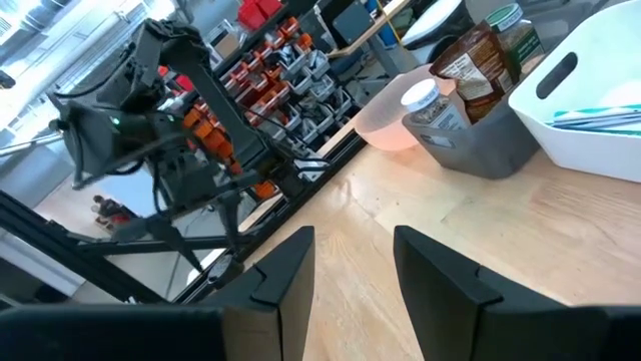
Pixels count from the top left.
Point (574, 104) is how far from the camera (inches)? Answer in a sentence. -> The camera sees point (574, 104) at a depth of 12.8in.
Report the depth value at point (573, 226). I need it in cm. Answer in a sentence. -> Point (573, 226) sits 26.5cm from the camera.
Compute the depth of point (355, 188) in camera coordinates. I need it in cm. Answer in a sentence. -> Along the camera's viewing axis, point (355, 188) is 56.1cm out.
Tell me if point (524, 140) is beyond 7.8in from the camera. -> yes
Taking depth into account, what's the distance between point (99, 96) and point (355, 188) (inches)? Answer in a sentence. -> Between point (99, 96) and point (355, 188), the distance is 15.2in.
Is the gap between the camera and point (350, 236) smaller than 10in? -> no
